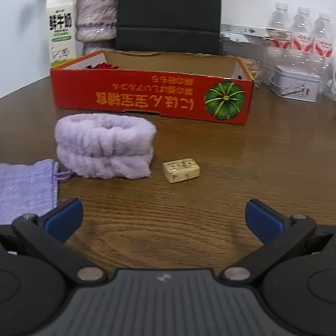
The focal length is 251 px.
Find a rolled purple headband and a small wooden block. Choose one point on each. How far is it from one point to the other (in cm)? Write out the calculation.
Rolled purple headband: pixel (104, 146), depth ≈ 21.2 cm
Small wooden block: pixel (181, 169), depth ≈ 23.8 cm
Offset in the image plane ≈ 7.2 cm
Depth offset = 23.8 − 21.2 = 2.6 cm
Straight-line distance = √(offset in the image plane² + depth offset²) = √(7.2² + 2.6²) = 7.7 cm
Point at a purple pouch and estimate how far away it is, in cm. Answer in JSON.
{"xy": [16, 190], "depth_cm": 20.5}
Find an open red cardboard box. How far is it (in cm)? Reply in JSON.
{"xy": [151, 97], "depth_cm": 36.8}
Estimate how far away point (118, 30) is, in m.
0.56
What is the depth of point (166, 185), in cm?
23.5
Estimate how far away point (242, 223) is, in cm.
19.2
